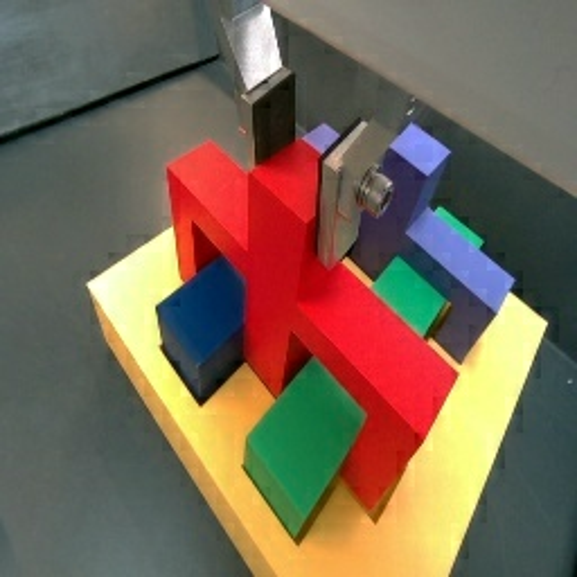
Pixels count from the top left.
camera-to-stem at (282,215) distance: 13cm
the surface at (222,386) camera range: 20cm
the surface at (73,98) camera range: 39cm
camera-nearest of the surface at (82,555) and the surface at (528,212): the surface at (82,555)
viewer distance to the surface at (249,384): 20cm
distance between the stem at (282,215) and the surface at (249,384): 10cm
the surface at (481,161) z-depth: 32cm
